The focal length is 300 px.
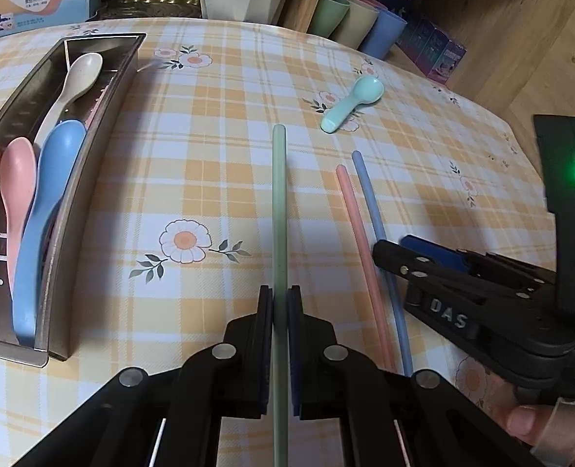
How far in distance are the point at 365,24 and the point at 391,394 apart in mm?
550

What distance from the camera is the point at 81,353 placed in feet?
0.393

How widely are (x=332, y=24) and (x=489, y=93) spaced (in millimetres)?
392

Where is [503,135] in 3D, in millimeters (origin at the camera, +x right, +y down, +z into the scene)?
(470, -203, 501)

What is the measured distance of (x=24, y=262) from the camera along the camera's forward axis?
106mm

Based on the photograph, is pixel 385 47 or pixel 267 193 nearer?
pixel 267 193

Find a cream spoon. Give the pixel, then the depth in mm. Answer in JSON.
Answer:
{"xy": [75, 86], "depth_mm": 195}

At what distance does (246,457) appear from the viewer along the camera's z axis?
11.9cm

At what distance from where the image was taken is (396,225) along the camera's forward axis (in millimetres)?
235

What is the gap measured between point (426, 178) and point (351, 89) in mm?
138

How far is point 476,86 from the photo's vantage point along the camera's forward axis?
1.664 ft

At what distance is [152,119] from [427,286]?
9.05 inches

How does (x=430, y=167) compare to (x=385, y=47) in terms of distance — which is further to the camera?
(x=385, y=47)

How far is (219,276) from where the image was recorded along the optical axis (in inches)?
6.64

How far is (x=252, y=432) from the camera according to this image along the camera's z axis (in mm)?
128

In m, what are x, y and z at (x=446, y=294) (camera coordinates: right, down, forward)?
(0.067, 0.027, 0.114)

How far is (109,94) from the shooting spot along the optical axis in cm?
16.4

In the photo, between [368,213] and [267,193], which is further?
[368,213]
